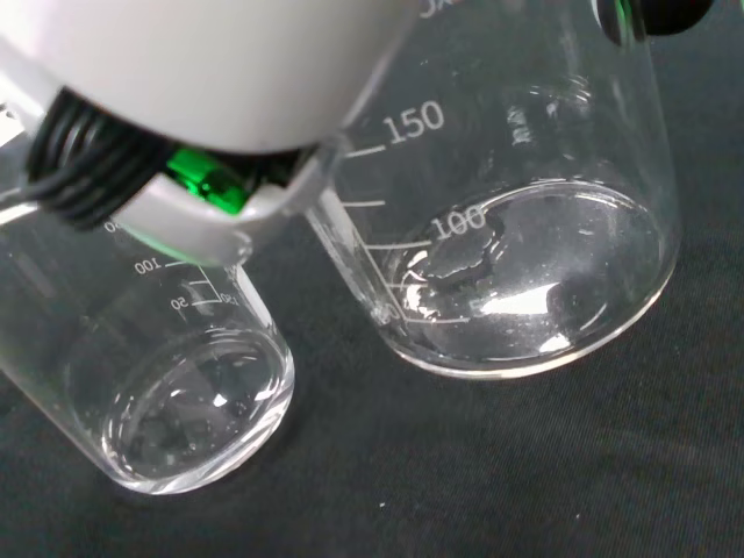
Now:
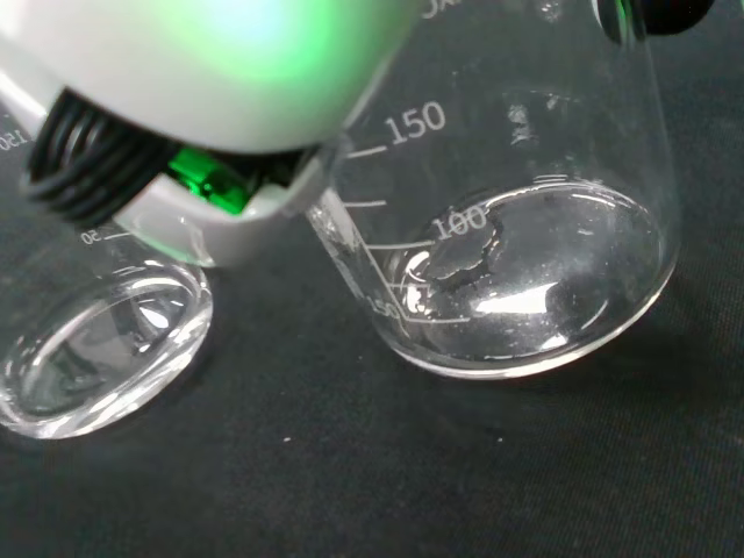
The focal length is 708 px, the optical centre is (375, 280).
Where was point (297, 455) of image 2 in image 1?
[394, 519]
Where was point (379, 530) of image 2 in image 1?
out of view
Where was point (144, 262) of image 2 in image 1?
[227, 324]
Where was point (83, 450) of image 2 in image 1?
[190, 506]
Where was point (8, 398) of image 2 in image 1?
[112, 453]
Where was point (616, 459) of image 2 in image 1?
[678, 537]
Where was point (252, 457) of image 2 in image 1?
[351, 520]
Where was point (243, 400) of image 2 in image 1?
[335, 464]
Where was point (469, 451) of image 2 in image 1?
[548, 524]
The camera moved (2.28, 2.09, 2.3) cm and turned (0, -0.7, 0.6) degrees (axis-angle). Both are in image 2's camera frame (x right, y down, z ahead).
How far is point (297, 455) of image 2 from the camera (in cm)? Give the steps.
Match in image 1: (394, 519)
Lens distortion: small
Without the rotation = (394, 519) rotated by (0, 0.7, -0.6) degrees = (405, 519)
Disparity in x = 405 − 297 = 108 px
Pixels from centre = 405 − 375 = 30 px
Depth = (focal length × move right − pixels from centre × move ahead) / disparity = (708 × 2.28 − 30 × 2.3) / 108 = (1614.24 − 69) / 108 = 1545.24 / 108 = 14.3 cm
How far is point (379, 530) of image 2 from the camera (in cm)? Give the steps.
Match in image 1: out of view, so can't triangulate
Depth by eye ≈ 12.6 cm
